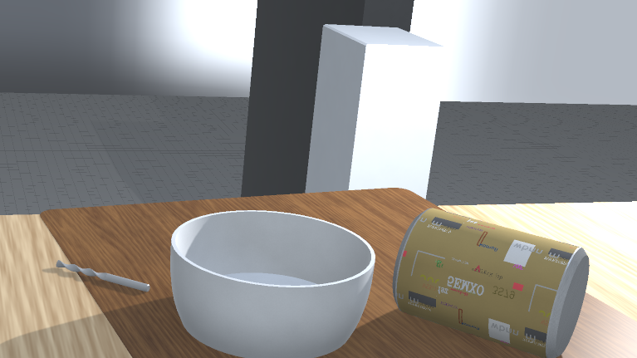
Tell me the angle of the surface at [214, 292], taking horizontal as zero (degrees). 88 degrees.
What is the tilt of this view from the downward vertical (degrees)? 73 degrees.
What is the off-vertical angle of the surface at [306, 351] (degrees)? 22 degrees.
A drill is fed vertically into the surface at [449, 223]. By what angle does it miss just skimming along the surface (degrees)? 75 degrees.
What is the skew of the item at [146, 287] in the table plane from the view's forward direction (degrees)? 71 degrees.
